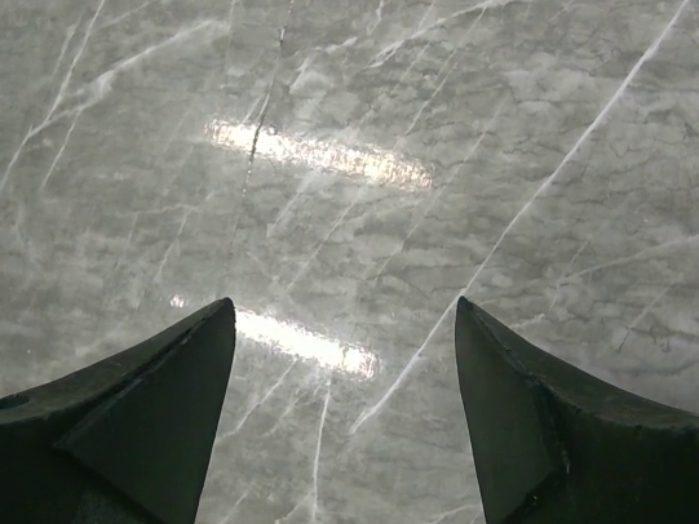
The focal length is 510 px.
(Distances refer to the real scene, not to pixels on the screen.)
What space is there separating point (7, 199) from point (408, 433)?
11.83 inches

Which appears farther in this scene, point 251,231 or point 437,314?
point 251,231

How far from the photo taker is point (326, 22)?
0.28 m

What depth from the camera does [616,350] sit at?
0.797 feet

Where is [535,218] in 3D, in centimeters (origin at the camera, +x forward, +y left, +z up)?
(25.2, -9.3, 2.2)

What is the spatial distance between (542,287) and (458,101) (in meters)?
0.10

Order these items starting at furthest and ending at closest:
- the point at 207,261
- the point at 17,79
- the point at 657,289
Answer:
the point at 17,79 > the point at 207,261 > the point at 657,289

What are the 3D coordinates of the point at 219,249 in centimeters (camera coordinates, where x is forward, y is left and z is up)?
(29.9, 7.6, 0.7)

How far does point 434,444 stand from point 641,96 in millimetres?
203

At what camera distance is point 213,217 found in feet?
0.98

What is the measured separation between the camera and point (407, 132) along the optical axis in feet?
0.88

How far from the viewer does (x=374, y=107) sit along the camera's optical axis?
0.27 meters

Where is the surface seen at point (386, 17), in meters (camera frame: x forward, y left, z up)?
(0.272, -0.020, 0.133)

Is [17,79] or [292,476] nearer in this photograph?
[292,476]

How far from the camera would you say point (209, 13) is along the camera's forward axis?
300 millimetres

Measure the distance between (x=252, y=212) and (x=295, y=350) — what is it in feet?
0.27

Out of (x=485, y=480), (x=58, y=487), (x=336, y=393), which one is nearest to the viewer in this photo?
(x=58, y=487)

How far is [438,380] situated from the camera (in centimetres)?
26.6

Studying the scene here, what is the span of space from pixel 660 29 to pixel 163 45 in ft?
0.90

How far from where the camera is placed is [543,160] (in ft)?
0.82

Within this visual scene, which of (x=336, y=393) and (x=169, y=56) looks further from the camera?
(x=169, y=56)

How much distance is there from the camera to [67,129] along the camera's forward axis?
0.33 m

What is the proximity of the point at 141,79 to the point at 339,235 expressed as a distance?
0.16 meters
